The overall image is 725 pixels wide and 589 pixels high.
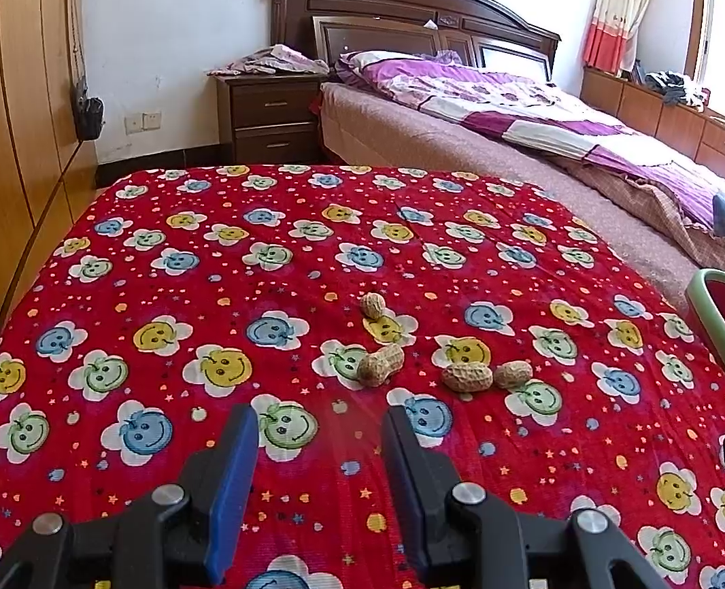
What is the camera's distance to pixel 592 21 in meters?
2.512

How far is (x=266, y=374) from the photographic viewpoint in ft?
0.736

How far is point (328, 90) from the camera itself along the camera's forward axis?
167.3cm

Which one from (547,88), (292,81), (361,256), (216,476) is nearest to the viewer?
(216,476)

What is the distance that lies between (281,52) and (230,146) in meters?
0.509

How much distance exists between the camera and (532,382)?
237 mm

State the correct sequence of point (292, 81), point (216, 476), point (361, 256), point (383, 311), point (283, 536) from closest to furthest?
point (216, 476), point (283, 536), point (383, 311), point (361, 256), point (292, 81)

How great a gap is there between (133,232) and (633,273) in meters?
0.486

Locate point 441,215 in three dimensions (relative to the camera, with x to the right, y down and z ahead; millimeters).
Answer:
(80, -80, 416)

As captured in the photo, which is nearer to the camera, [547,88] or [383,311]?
[383,311]

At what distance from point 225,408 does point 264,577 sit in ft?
0.302

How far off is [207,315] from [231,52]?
195.4 cm

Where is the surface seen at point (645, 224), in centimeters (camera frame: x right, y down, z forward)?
(64.4, -16.2, 77.9)

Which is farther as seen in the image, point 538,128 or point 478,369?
point 538,128

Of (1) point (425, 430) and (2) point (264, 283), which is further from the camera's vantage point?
(2) point (264, 283)

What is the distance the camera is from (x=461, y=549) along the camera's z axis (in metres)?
0.066

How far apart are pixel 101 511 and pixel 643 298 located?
430 millimetres

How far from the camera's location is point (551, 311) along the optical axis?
294 millimetres

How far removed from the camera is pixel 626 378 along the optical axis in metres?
0.244

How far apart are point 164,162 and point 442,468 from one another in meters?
2.158

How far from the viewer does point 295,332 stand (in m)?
0.256

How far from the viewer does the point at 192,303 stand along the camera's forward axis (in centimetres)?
26.6

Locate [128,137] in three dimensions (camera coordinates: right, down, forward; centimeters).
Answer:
(-111.6, -78.2, 170.1)
